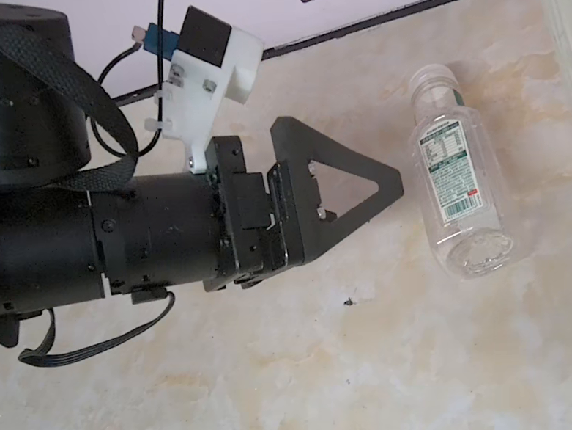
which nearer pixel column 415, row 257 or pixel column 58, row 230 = pixel column 58, row 230
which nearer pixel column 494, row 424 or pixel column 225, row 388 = pixel column 494, row 424
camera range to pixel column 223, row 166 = 253mm
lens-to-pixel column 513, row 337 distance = 289mm
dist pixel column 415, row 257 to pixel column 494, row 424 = 131mm
